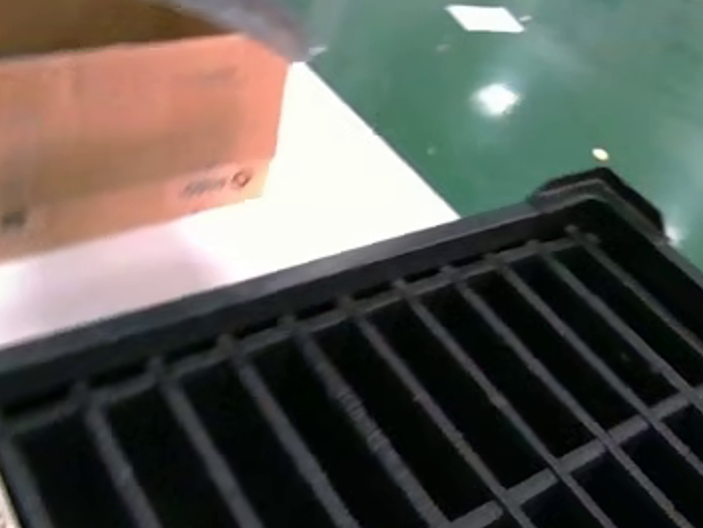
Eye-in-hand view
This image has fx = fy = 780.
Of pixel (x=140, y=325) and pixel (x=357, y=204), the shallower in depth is pixel (x=140, y=325).
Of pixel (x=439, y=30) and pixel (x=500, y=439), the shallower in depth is pixel (x=500, y=439).
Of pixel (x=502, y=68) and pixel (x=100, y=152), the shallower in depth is pixel (x=100, y=152).
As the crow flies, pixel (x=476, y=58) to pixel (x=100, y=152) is 89.7 inches.
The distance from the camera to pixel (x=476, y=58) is 105.7 inches.
